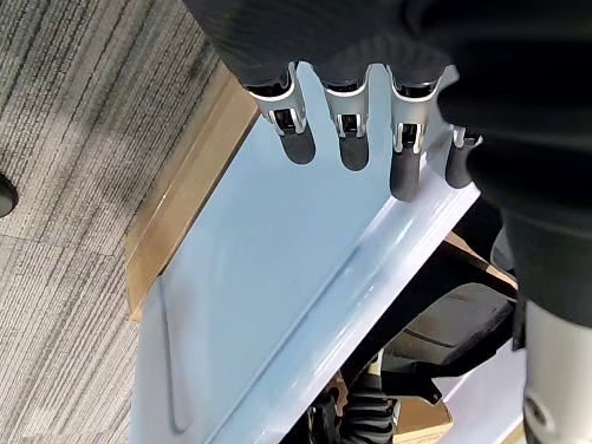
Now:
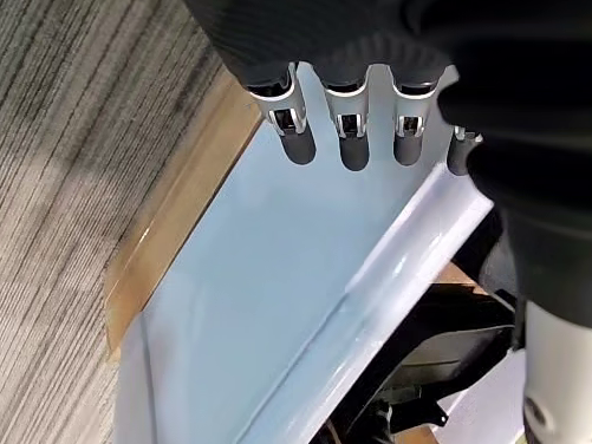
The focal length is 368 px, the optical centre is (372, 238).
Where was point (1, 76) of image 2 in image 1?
[20, 39]
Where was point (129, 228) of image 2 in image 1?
[148, 194]
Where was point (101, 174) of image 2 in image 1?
[119, 139]
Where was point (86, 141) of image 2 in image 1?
[104, 106]
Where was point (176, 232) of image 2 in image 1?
[190, 198]
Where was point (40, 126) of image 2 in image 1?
[60, 90]
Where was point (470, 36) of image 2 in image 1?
on the gripper
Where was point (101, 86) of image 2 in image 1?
[117, 50]
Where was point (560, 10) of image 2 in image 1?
on the gripper
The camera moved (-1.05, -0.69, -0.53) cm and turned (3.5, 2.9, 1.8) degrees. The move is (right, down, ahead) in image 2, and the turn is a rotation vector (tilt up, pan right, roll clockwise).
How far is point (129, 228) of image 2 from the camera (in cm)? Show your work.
Match in image 1: (148, 194)
Lens distortion: small
With the camera's turn undone = (148, 194) rotated by (-3.5, -2.9, -1.8) degrees = (122, 223)
Parallax in x = 122 - 129 = -7 px, too small to triangulate
Depth by eye ≈ 66.2 cm
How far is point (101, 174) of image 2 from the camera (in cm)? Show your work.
Match in image 1: (119, 139)
Lens distortion: small
With the camera's turn undone = (119, 139) rotated by (-3.5, -2.9, -1.8) degrees = (92, 168)
Parallax in x = 92 - 101 = -9 px, too small to triangulate
Depth by eye ≈ 60.1 cm
